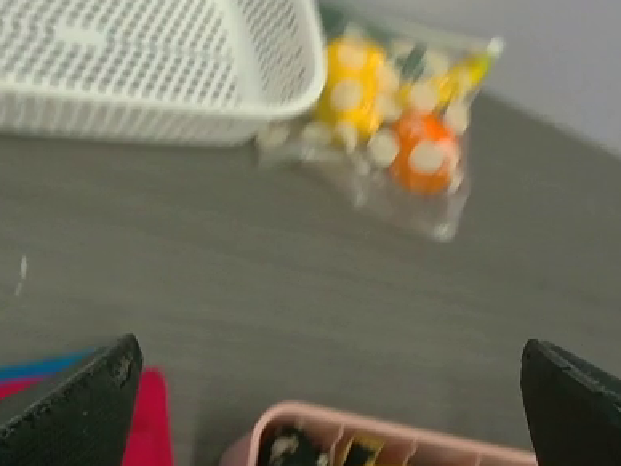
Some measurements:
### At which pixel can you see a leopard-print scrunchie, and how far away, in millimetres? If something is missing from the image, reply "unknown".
unknown

### Find the distance between the spot at (135, 23) and the camera. Answer in millimetres.
572 millimeters

### Estimate the real-world distance between the spot at (80, 346) and the spot at (77, 234). Answer in millimetres.
84 millimeters

